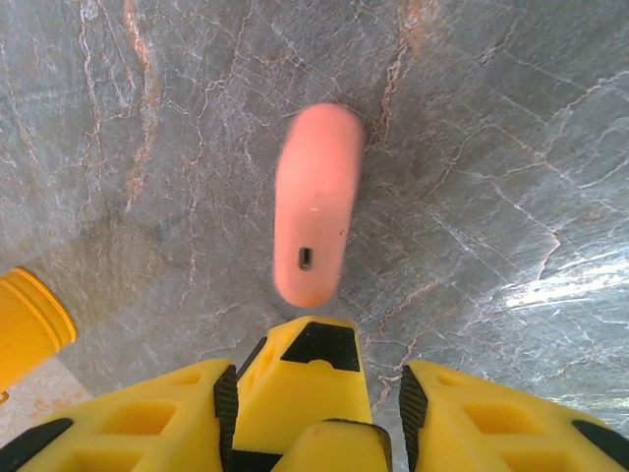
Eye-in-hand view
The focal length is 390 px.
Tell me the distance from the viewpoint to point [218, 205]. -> approx. 7.0 in
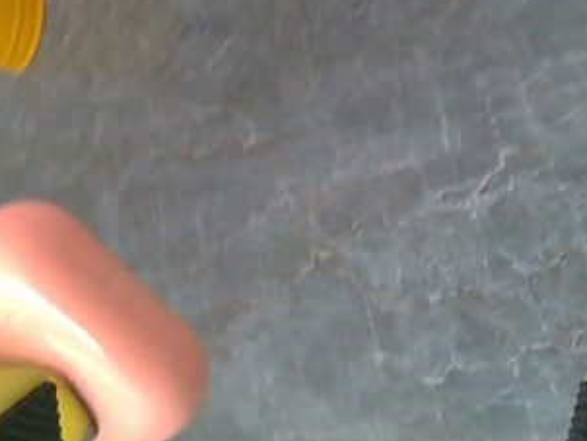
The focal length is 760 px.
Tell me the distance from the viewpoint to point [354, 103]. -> approx. 12.3 in
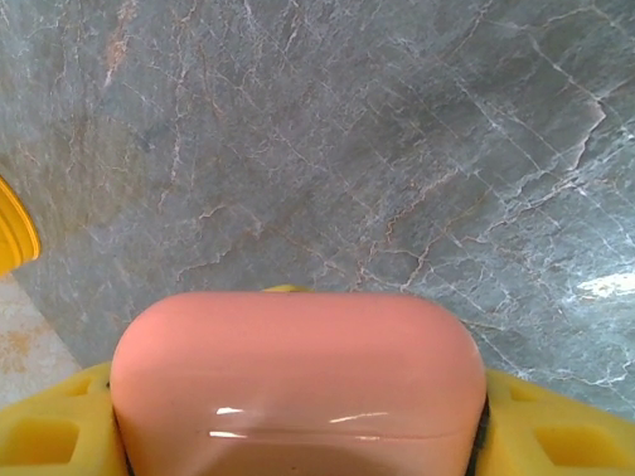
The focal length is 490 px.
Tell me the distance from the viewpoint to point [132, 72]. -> approx. 8.5 in
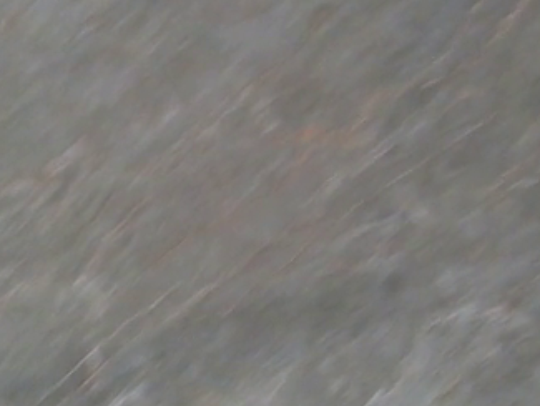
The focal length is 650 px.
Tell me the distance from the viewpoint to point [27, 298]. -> approx. 13.9 in
